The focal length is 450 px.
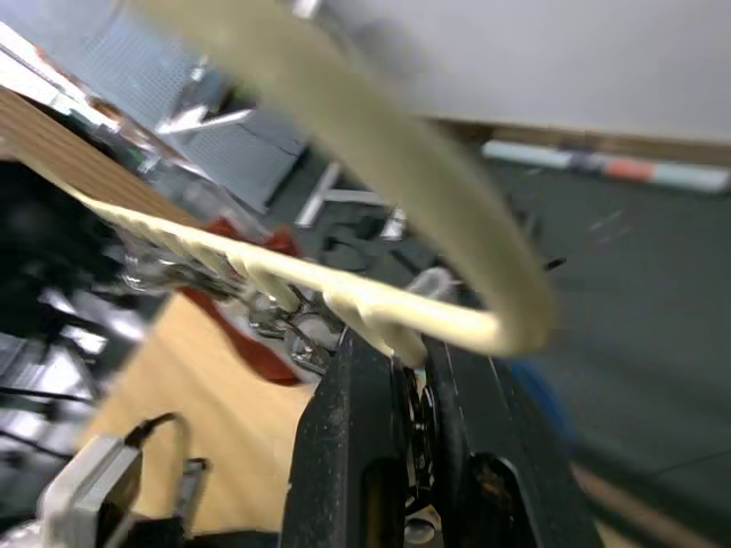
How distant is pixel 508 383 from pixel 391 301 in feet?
0.074

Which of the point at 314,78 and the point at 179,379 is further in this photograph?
the point at 179,379

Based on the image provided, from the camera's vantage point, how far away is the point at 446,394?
6.7cm

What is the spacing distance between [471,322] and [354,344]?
2.0 cm

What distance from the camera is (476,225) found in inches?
2.09

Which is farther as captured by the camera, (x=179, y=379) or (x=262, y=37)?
(x=179, y=379)

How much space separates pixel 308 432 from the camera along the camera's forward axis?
65 millimetres

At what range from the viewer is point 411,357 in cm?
7.3

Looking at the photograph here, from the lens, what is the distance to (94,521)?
22.3 centimetres

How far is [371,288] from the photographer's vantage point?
0.233 feet

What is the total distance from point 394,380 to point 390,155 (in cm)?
3.4

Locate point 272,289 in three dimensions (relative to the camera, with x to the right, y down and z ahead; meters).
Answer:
(-0.020, 0.003, 0.094)

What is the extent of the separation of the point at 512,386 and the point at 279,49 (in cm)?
5.7

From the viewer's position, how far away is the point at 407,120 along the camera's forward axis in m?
0.051

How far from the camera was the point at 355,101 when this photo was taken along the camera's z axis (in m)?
0.052

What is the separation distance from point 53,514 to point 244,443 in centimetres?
30.3

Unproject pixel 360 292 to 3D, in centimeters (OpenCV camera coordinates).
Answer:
(-0.1, 0.3, 7.1)

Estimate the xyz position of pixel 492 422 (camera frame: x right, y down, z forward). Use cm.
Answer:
(1.7, 2.1, 6.3)

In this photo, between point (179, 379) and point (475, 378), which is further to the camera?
point (179, 379)

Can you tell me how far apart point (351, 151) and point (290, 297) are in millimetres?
53

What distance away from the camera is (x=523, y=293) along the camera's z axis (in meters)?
0.059
